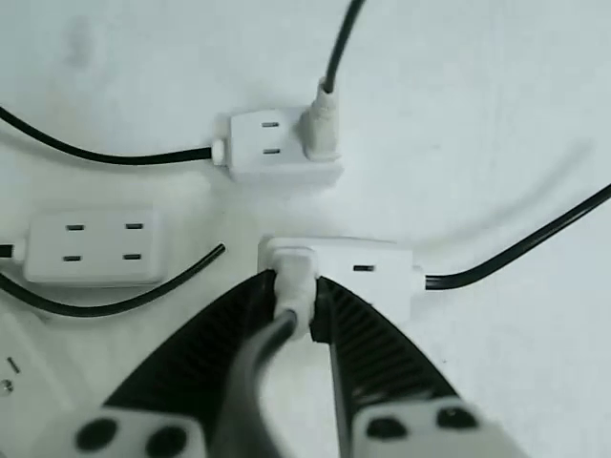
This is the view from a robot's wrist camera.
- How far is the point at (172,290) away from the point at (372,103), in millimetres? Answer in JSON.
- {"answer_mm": 125}
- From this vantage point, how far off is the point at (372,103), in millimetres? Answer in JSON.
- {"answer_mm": 206}
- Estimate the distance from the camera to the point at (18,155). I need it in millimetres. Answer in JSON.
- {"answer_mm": 191}
